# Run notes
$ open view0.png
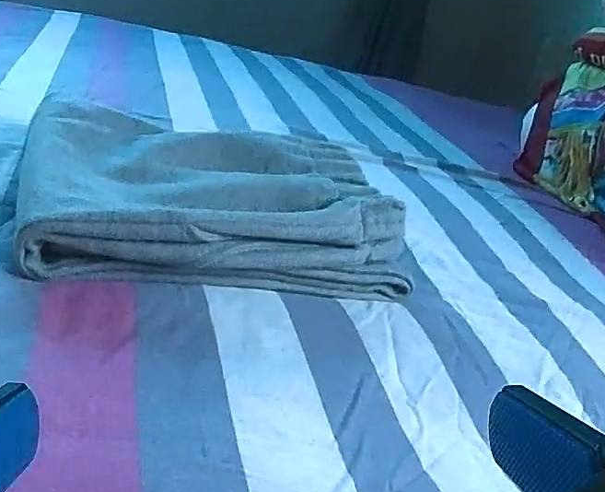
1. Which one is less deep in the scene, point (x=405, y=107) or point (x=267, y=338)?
Point (x=267, y=338).
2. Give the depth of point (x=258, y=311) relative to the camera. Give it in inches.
Approx. 18.6 in.
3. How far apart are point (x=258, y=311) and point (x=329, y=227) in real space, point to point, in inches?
Approx. 4.2 in.
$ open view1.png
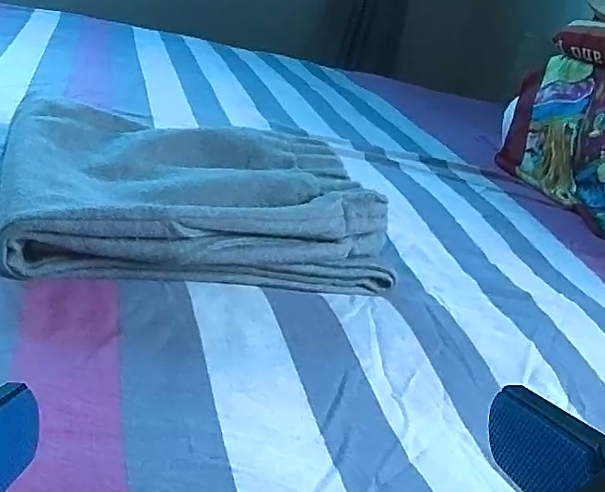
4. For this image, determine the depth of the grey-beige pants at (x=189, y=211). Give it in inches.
Approx. 19.5 in.
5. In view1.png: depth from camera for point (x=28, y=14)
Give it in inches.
Approx. 46.0 in.
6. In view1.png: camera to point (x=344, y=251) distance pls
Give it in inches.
Approx. 21.7 in.
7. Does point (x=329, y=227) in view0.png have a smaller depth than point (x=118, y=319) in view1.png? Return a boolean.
False
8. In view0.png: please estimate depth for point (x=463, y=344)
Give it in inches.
Approx. 20.1 in.
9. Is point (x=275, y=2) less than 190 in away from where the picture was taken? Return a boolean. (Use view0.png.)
True
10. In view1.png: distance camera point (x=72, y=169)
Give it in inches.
Approx. 20.3 in.
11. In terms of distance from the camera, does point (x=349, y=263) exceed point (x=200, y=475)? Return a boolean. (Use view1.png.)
True
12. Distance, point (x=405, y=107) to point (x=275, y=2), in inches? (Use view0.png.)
Approx. 37.5 in.
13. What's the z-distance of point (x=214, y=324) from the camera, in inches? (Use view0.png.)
Approx. 17.5 in.
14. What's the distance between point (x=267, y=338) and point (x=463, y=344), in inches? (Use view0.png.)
Approx. 6.2 in.
